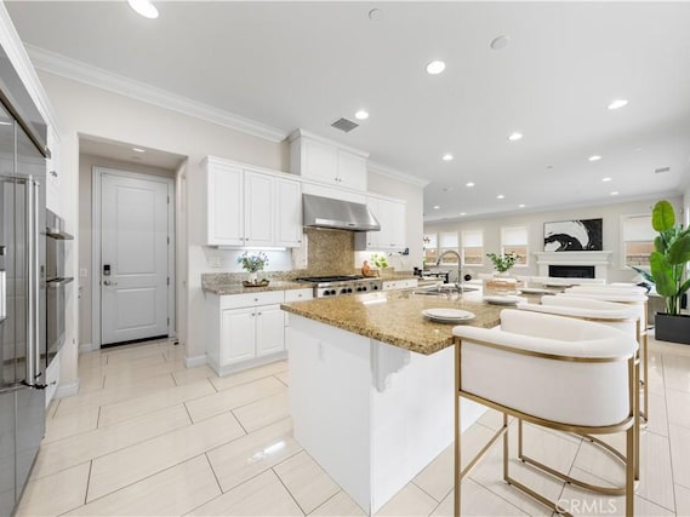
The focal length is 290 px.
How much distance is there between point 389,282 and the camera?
4.77 m

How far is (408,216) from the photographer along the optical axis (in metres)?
5.95

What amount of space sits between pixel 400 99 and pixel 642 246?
859cm

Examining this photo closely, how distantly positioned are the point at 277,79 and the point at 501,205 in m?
7.89

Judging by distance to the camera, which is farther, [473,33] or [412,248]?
[412,248]

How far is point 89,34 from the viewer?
2.34 metres

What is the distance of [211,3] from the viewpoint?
200cm

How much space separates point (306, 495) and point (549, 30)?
342 centimetres

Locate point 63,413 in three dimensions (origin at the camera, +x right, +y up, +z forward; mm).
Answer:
(-2162, -1199, 2352)

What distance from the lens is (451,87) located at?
9.27 ft

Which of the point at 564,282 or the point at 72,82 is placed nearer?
the point at 72,82

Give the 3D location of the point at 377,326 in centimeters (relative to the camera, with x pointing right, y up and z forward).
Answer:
(15, -31, 129)

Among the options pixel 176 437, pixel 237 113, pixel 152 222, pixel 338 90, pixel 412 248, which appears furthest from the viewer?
pixel 412 248

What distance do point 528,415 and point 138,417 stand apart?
266 cm

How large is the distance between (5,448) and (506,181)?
7304mm

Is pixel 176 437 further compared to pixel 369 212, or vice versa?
pixel 369 212

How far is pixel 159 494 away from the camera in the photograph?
5.06ft

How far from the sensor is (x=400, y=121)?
3583 millimetres

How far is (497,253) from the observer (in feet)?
32.9

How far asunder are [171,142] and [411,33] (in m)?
2.67

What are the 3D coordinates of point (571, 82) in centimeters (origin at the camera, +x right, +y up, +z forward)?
(218, 169, 264)

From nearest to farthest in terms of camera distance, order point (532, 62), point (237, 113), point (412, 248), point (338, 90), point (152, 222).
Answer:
point (532, 62) → point (338, 90) → point (237, 113) → point (152, 222) → point (412, 248)

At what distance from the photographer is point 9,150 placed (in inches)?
52.4
